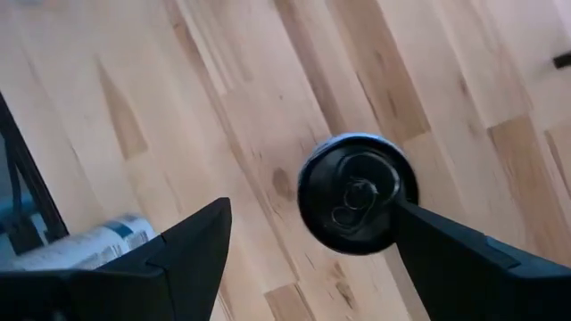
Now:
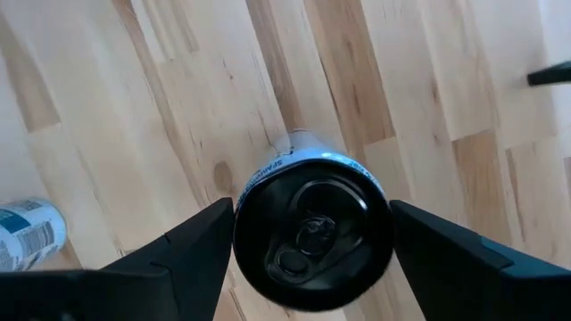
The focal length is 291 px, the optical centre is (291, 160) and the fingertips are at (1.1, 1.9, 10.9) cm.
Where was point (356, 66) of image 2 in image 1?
[387, 73]
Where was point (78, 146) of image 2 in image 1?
[163, 168]
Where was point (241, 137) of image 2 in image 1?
[294, 146]
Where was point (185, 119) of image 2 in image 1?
[245, 136]
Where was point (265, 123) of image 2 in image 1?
[314, 133]
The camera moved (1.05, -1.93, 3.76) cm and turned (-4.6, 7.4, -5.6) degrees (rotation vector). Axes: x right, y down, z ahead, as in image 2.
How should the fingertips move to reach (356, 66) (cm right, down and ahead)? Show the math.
Same point in image 1: (387, 73)
Lens distortion: small
With the camera's turn undone = (387, 73) rotated by (4.6, -7.4, 5.6) degrees = (358, 58)
Disparity in y = 58 - 66 = -8 px, too small to triangulate
Depth by eye ≈ 24.1 cm
Right of the camera = (x - centre x) · depth / focal length = (356 - 291) · 24.1 / 291 = 5.4 cm
Down from the camera = (y - centre y) · depth / focal length = (66 - 160) · 24.1 / 291 = -7.8 cm
From the fingertips = (right, down, depth) - fingertips = (5.4, -7.8, 24.1) - (1.1, 1.9, 10.9) = (4.3, -9.7, 13.2) cm
Between the fingers? no
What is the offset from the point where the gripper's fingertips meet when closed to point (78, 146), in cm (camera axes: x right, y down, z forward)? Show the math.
Same point in image 1: (163, 168)
Lens distortion: small
With the camera's turn undone = (163, 168) rotated by (4.6, -7.4, 5.6) degrees = (116, 129)
Disparity in x = 116 - 78 = 38 px
Pixels from centre = 116 - 291 = -175 px
Depth = (focal length · move right - pixels from centre · move ahead) / disparity = (291 · 1.05 - (-175) · 3.76) / 38 = (305.55 - (-658)) / 38 = 963.55 / 38 = 25.4 cm
Right of the camera ≈ -18.9 cm
Down from the camera ≈ -1.2 cm
From the fingertips = (right, down, depth) - fingertips = (-18.9, -1.2, 25.4) - (1.1, 1.9, 10.9) = (-20.0, -3.1, 14.5) cm
Between the fingers? no
